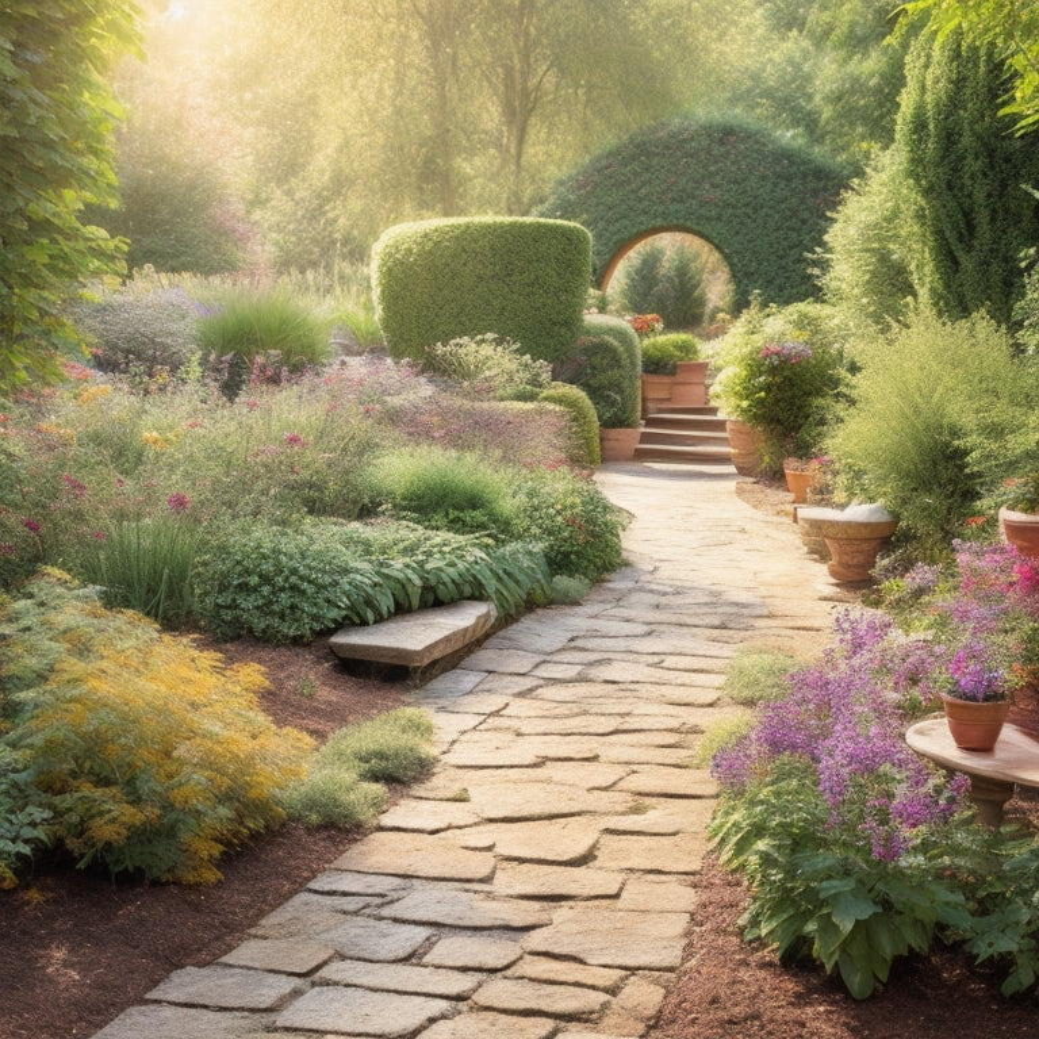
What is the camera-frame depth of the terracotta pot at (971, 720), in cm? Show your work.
Opposite edges: (943, 710), (1008, 710)
Physical size parallel to the image plane ≈ 18.9 cm
Size in pixels = 1008 - 943 = 65 px
Focal length ≈ 1240 px
Distance from the camera = focal length * physical size / size in pixels = 1240 * 18.9 / 65 = 360.6 cm
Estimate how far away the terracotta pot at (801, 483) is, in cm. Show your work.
Opposite edges: (798, 469), (798, 503)
Physical size parallel to the image plane ≈ 30.3 cm
Size in pixels = 503 - 469 = 34 px
Distance from the camera = focal length * physical size / size in pixels = 1240 * 30.3 / 34 = 1105.1 cm
